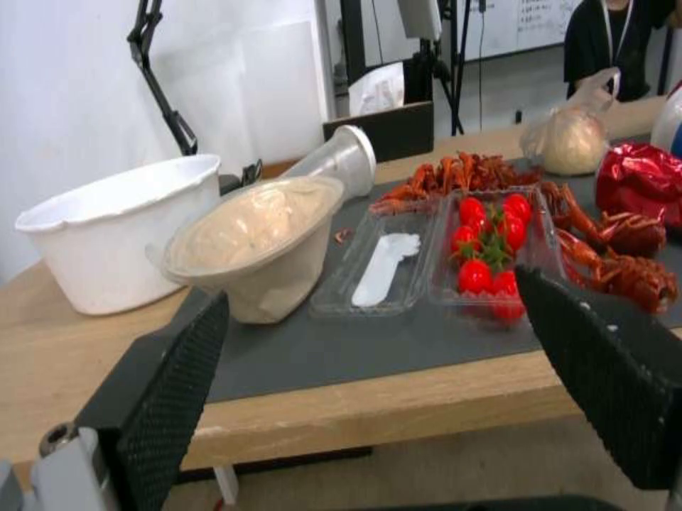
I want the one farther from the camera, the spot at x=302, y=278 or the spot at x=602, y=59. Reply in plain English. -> The spot at x=602, y=59.
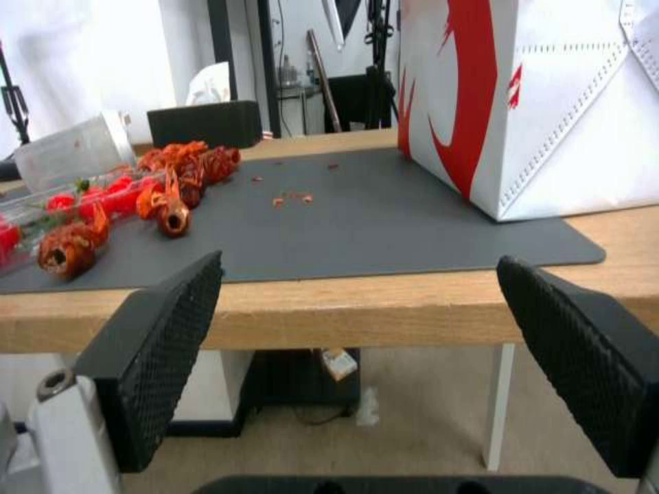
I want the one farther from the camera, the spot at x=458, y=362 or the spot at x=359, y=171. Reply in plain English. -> The spot at x=458, y=362.
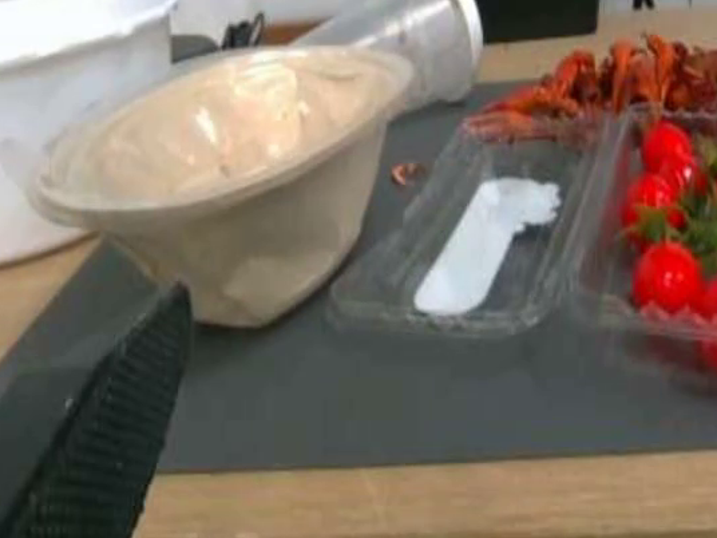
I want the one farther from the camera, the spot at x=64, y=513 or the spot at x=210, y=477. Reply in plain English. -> The spot at x=210, y=477.
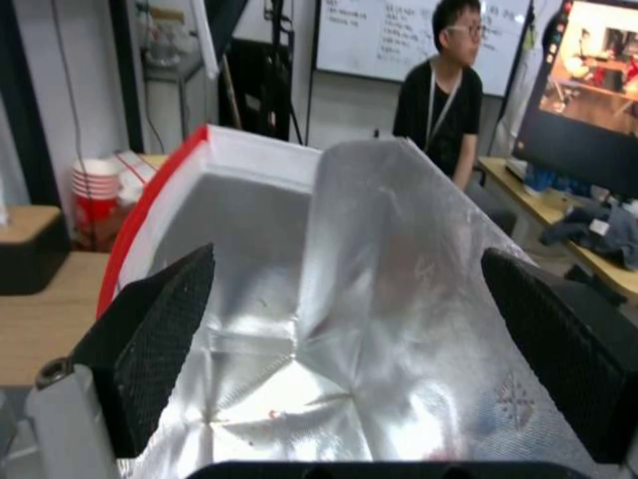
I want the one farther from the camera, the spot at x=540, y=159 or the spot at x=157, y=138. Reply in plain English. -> The spot at x=157, y=138.
